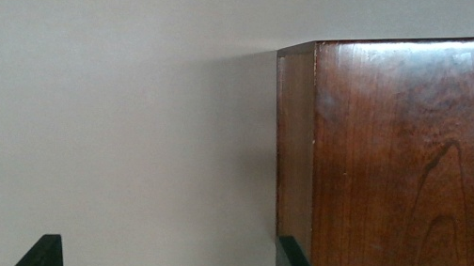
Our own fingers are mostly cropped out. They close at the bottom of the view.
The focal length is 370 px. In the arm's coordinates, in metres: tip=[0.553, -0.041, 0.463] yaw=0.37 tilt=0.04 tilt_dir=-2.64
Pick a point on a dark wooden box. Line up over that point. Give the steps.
Dark wooden box: pixel (384, 118)
Where the gripper would land: (196, 128)
Offset right in the picture ≈ 0.218 m
Offset up in the picture ≈ 0.034 m
Picture right, in the arm's axes = (cos(yaw), sin(yaw)) = (cos(0.37), sin(0.37)) = (0.932, 0.362)
Picture up, in the arm's axes = (-sin(yaw), cos(yaw)) = (-0.362, 0.932)
Move = offset right × picture right + offset up × picture up = 0.218 × (0.932, 0.362) + 0.034 × (-0.362, 0.932) = (0.191, 0.111) m
Goal = tip + move = (0.553, -0.041) + (0.191, 0.111) = (0.744, 0.070) m
Distance to move = √(0.191² + 0.111²) = 0.221 m
Lined up already (within 0.02 m)? 0.221 ≥ 0.02, so no
